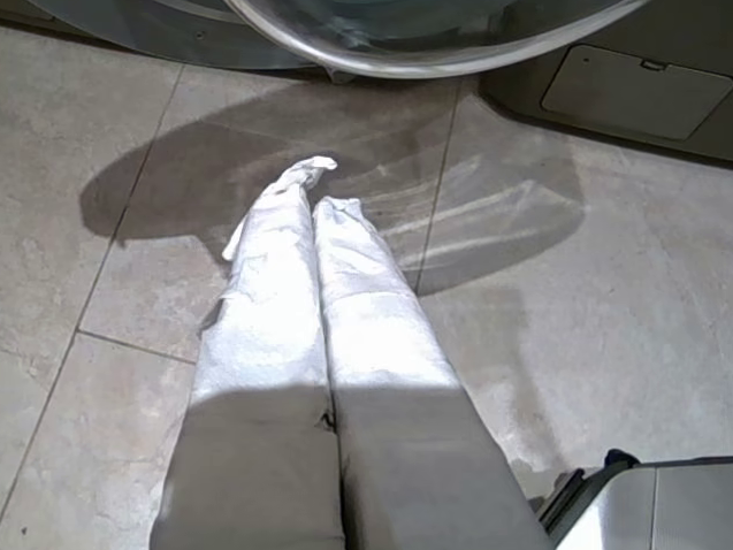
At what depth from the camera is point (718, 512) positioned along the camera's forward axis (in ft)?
1.751

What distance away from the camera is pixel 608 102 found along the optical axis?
0.886 m

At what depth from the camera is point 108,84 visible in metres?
0.920

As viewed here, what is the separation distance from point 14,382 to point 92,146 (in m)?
0.304

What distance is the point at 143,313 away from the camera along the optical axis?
807mm

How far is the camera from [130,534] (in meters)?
0.720

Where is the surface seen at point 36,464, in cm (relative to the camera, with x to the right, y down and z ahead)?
(-33.8, 19.5, 73.1)

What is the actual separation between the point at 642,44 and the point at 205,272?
0.512 metres

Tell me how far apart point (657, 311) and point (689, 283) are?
2.12 inches

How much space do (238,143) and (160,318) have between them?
242 mm

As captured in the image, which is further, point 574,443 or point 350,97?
point 350,97

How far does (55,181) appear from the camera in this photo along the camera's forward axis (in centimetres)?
85.7

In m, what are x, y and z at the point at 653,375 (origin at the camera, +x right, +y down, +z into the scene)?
(0.293, 0.104, 0.849)

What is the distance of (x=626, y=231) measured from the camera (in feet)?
3.001

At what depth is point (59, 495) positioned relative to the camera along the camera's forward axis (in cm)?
72.3

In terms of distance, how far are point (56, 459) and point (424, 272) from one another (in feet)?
1.459

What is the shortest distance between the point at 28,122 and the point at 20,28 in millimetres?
156

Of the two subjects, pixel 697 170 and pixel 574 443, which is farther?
pixel 697 170

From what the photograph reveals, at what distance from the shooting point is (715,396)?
848 mm

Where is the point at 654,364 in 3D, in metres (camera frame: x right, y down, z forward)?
(0.296, 0.093, 0.854)
